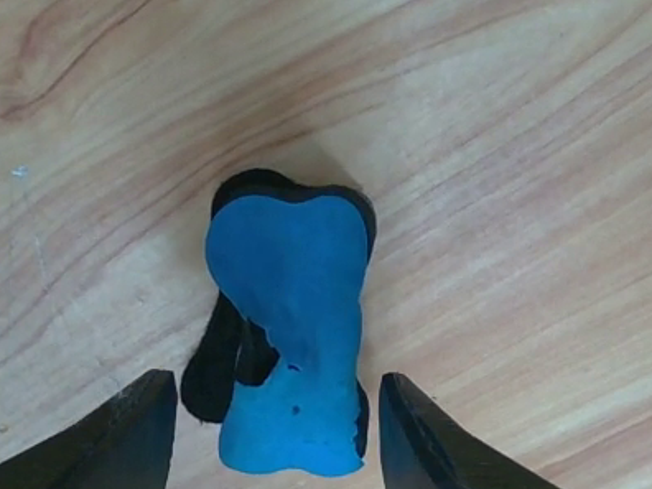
Of pixel 575,303 and pixel 308,349, which is a longer way from the camera? Answer in a sentence.
For pixel 575,303 versus pixel 308,349, the deeper object is pixel 575,303.
If I'm looking through this camera, how far away is pixel 547,432? Answer in a sentence.
Pixel 547,432 sits 20 centimeters from the camera.
For pixel 524,395 and pixel 5,208, whose distance to the camera is larger? Answer in a sentence.
Of pixel 524,395 and pixel 5,208, the more distant from the viewpoint is pixel 524,395.
Need depth of pixel 410,218 from the camera. Answer in a sentence.
The camera's distance to pixel 410,218 comes out to 17 centimeters.
What is the depth value of pixel 539,288? Answer in a sentence.
The distance from the camera to pixel 539,288 is 18 centimeters.
I want to know how far pixel 547,432 is from pixel 410,218. Answer in a sentence.
distance from pixel 547,432 to pixel 410,218 is roughly 8 centimeters
